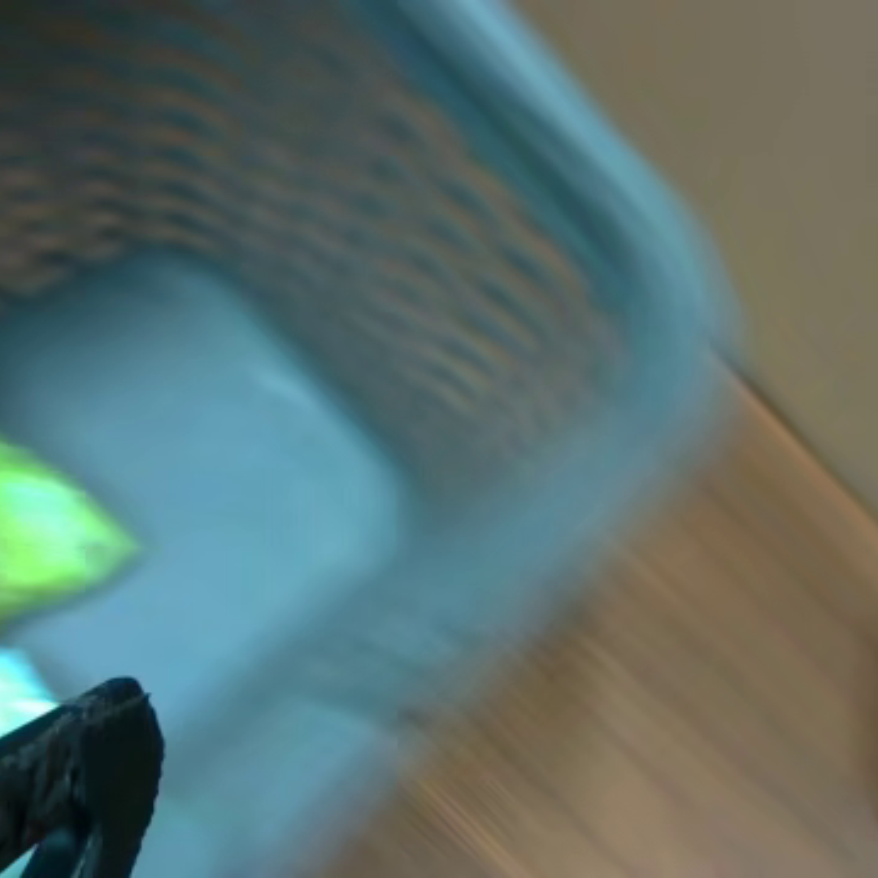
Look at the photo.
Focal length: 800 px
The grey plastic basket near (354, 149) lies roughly 27cm from the fingertips.
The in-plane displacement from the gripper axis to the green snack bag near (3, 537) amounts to 24cm left and 12cm down.
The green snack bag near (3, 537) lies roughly 35cm from the fingertips.
